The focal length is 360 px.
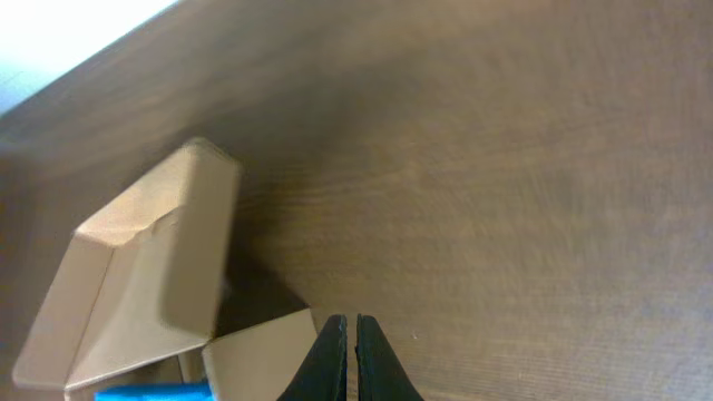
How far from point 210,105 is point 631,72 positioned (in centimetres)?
33.4

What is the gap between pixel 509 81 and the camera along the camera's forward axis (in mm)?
217

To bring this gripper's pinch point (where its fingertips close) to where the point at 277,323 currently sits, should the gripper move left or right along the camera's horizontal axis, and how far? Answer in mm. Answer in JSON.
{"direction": "left", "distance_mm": 53}

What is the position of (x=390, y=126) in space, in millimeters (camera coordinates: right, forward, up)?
(26, 257, 52)

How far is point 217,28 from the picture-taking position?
1.148 ft

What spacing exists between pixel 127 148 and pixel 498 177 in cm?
42.0

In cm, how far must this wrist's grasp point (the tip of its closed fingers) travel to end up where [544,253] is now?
15.7

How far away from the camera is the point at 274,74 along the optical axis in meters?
0.312

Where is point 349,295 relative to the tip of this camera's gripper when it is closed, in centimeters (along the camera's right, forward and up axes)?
(-0.3, 17.9, -3.8)

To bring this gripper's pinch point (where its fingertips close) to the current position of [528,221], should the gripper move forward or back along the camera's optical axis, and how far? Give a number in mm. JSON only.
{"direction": "forward", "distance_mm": 116}

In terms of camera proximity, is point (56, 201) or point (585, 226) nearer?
point (585, 226)

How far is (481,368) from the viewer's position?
0.224 meters

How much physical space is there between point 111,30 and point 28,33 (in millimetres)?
108

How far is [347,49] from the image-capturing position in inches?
10.82

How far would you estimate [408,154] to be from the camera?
250mm

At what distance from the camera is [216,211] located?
24.6 cm

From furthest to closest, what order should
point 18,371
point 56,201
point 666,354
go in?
point 56,201 → point 18,371 → point 666,354

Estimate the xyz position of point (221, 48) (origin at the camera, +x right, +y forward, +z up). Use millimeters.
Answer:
(-128, 347, 146)

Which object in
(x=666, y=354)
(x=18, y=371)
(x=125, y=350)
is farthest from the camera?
(x=18, y=371)

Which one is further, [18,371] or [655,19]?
[18,371]

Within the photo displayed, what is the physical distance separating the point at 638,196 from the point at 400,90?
6.01 inches

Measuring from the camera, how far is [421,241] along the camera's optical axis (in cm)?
24.5

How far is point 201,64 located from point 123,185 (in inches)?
7.45

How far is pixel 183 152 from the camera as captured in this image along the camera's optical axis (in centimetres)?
26.0

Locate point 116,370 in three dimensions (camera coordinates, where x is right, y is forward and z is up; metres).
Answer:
(-0.169, 0.256, -0.122)

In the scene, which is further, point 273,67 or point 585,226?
point 273,67

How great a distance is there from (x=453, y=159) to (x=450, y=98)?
40 mm
